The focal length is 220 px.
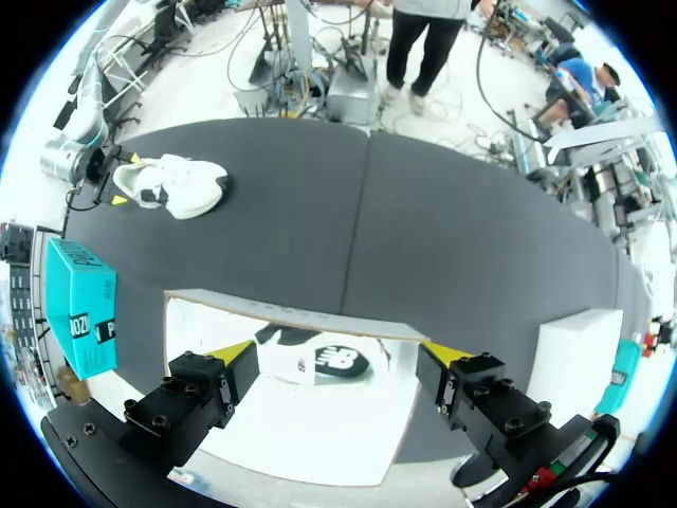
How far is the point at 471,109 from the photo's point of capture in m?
1.228

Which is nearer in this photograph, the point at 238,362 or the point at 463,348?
the point at 238,362

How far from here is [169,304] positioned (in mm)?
260

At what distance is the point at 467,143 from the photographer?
1.198 metres

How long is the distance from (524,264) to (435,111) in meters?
1.378

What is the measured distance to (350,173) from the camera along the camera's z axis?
374mm

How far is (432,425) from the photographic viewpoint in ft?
1.094

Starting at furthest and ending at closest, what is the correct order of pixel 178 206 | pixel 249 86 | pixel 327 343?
pixel 249 86, pixel 178 206, pixel 327 343

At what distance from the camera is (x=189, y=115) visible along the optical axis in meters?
1.210

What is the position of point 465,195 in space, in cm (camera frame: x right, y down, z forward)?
(24.4, -12.7, 37.4)

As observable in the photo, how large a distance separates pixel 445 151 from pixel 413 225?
0.187m

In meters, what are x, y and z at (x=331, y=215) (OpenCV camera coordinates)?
(-0.015, -0.075, 0.367)

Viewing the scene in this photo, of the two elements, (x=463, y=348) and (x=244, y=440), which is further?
(x=463, y=348)

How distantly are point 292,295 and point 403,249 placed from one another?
0.652 ft

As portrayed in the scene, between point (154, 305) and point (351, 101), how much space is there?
1127 mm

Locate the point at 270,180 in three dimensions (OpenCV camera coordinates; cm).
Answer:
(-12.7, -14.4, 37.1)

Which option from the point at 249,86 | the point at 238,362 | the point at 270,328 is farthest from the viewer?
the point at 249,86

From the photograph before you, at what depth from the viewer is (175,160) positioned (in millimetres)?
293

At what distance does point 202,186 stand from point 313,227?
20.9cm

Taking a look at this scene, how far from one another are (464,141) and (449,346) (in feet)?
4.748

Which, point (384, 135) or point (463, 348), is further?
point (384, 135)

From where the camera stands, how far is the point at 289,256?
36.0 centimetres

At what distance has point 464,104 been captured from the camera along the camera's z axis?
1230 millimetres
